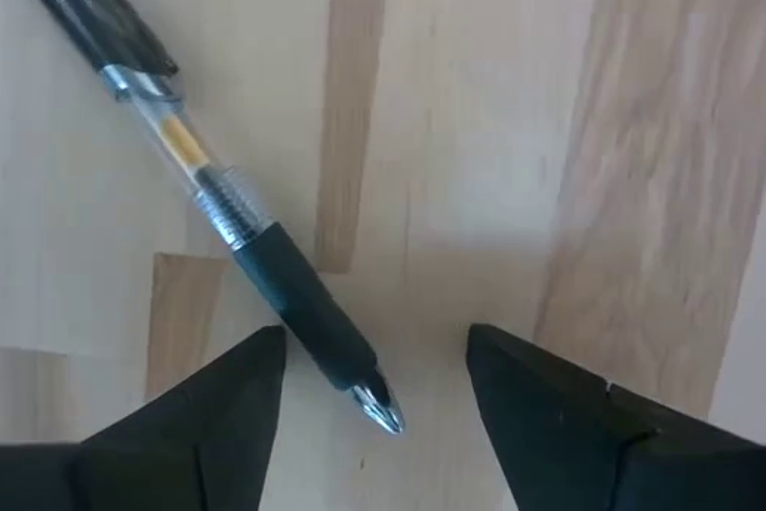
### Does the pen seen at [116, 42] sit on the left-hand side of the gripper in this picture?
Yes.

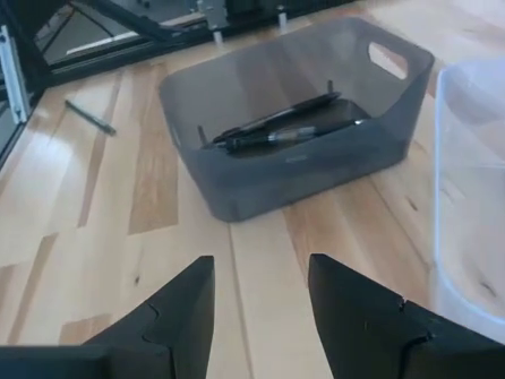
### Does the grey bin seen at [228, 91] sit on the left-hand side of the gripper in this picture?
Yes.

